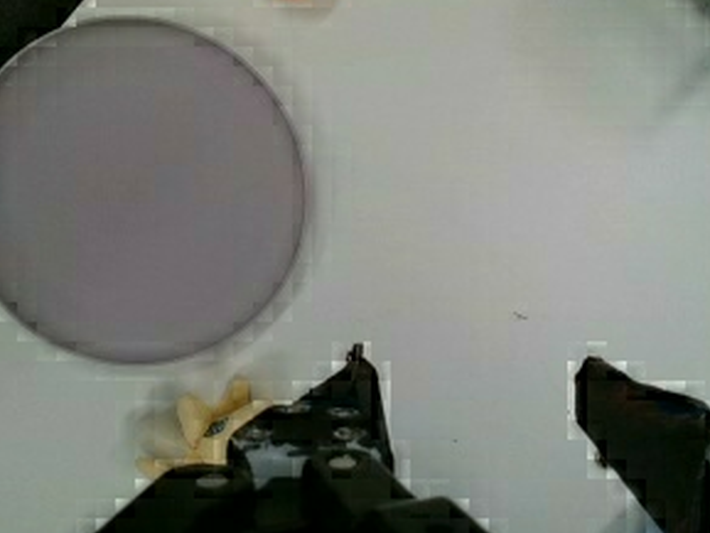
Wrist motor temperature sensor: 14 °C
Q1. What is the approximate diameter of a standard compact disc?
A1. About 12 centimetres

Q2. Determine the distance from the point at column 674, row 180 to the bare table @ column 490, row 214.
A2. ~13 cm

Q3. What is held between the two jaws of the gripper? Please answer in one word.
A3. Nothing

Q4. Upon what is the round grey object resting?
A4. On the pale surface

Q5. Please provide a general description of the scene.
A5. The photo looks onto a pale, mostly empty surface with a large round grey disc, resembling a plate, at the left. The dark jaws of a gripper extend from the lower edge, and a small tan object with pointed protrusions is partly hidden behind the left jaw.

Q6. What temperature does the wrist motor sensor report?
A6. The wrist motor sensor reports a temperature of 14 °C.

